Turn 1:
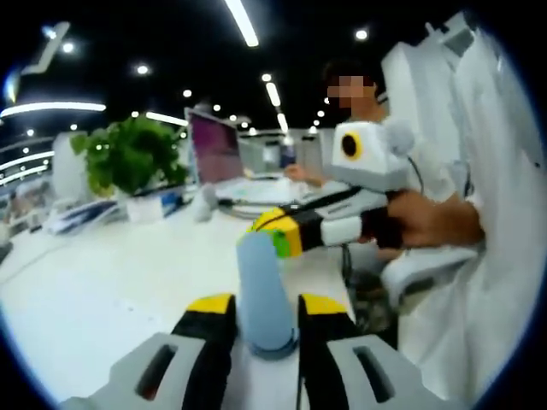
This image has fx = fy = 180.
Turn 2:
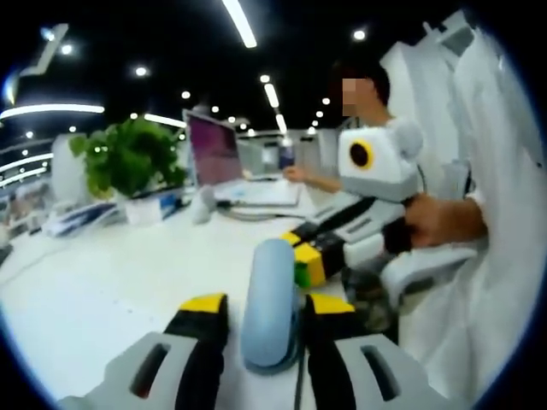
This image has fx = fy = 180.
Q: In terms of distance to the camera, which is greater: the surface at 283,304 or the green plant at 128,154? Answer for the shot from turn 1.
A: The green plant at 128,154
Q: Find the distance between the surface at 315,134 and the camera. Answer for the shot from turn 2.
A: Roughly 5.247 m
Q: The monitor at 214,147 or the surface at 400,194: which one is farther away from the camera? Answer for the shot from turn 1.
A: The monitor at 214,147
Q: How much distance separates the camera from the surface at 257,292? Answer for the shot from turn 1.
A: Roughly 0.081 m
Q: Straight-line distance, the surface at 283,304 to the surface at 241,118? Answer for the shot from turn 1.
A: Roughly 5.773 m
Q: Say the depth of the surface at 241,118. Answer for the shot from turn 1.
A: Roughly 4.994 m
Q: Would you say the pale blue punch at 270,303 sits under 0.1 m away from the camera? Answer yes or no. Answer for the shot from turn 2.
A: Yes
